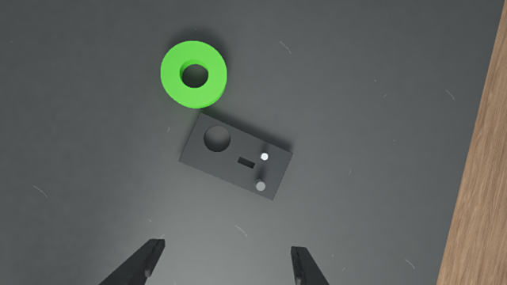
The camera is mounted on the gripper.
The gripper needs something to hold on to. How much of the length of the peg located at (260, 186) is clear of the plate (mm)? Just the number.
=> 17
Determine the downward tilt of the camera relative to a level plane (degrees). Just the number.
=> 83
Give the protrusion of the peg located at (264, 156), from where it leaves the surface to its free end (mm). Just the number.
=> 12
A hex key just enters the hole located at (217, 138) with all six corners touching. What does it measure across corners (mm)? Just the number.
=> 31
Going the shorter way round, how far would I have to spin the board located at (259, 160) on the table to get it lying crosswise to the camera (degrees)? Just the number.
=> 24
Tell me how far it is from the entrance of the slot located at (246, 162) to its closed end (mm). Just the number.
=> 7
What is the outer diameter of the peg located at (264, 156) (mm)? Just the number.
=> 7
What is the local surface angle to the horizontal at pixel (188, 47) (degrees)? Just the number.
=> 0
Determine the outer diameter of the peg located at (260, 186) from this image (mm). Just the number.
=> 10
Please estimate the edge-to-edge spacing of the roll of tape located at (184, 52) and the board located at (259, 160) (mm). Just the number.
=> 6
